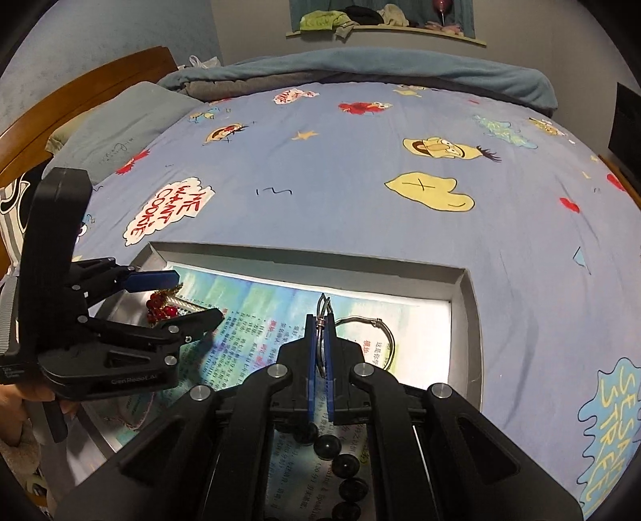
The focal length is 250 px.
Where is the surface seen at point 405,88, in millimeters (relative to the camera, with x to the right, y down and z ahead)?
(295, -579, 632)

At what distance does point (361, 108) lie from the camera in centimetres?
49.2

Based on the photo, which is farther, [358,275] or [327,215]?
[327,215]

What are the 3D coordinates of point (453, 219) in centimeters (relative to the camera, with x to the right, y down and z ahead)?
(13.0, -4.1, 20.8)

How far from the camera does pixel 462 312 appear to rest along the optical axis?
126 millimetres

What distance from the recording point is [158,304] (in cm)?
19.5

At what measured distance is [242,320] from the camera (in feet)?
0.576

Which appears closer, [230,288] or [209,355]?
[209,355]

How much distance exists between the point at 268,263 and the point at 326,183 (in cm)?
14.3

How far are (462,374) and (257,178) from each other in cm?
32.3

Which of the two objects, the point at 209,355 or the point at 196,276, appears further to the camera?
the point at 196,276

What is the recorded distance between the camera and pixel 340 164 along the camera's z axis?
0.308 meters

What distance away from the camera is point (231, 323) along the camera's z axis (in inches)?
6.91

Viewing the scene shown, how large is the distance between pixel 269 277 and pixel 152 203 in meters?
0.302

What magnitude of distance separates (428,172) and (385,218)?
0.111 metres

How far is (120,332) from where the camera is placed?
10.1cm

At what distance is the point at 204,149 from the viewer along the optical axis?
0.463 metres
